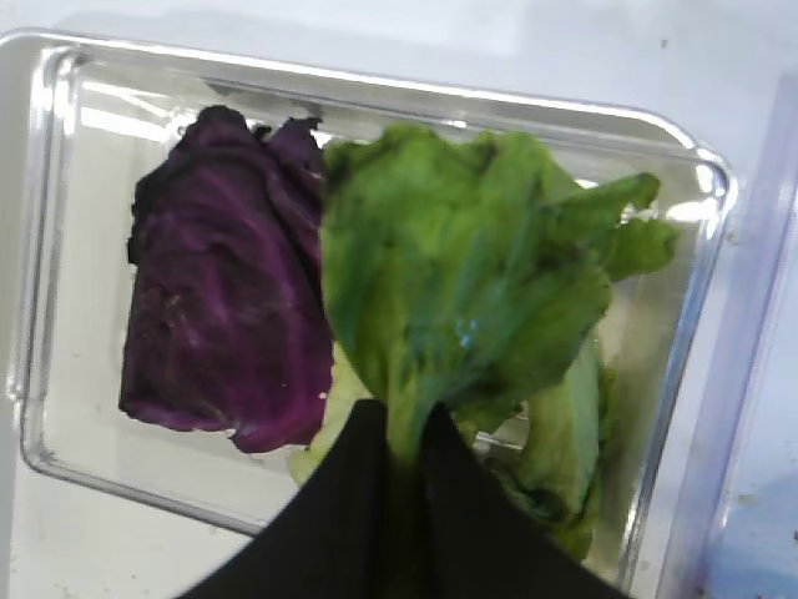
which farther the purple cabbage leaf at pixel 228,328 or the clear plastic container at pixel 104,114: The clear plastic container
